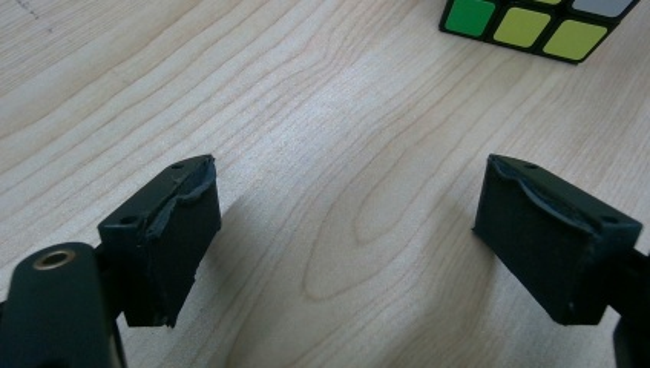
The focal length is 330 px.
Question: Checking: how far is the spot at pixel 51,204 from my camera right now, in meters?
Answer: 0.104

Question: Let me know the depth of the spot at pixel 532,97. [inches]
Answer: 4.8

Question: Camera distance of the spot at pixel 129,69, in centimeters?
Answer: 12.6

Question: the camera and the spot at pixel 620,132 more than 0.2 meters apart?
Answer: no

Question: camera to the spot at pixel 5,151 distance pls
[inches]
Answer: 4.4

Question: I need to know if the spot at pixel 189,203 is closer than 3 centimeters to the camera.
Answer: no

